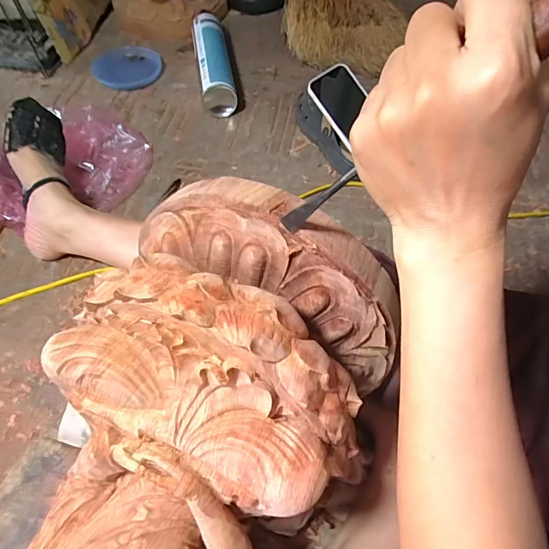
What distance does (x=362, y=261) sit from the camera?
0.284 metres

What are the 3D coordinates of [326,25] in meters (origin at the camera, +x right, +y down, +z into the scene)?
(0.104, -0.497, 0.771)

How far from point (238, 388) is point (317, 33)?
769 mm

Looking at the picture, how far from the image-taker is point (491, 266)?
0.178m

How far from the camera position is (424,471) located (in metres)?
0.192

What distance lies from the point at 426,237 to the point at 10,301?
54.7cm

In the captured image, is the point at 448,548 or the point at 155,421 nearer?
the point at 448,548

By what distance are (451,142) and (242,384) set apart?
180mm

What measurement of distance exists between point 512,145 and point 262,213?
15.7 cm

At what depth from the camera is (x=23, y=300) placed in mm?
523

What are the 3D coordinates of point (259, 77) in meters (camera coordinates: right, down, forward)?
(-0.031, -0.409, 0.803)

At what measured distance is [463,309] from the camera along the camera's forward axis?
0.594 ft

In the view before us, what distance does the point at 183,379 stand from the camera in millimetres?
264

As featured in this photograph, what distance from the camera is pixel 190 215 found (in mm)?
298

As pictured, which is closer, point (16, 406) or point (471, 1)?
point (471, 1)

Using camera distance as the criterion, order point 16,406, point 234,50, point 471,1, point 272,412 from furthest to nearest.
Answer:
point 234,50, point 16,406, point 272,412, point 471,1

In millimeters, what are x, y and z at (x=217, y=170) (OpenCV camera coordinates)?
(-98, -179, 666)

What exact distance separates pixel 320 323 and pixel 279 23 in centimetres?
87.2

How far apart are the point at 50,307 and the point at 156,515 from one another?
0.354 m

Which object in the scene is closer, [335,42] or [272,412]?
[272,412]

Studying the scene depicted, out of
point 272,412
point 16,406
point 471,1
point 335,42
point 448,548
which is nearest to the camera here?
point 471,1

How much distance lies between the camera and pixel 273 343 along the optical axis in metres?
0.233

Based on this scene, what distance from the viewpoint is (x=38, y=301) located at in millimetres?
524
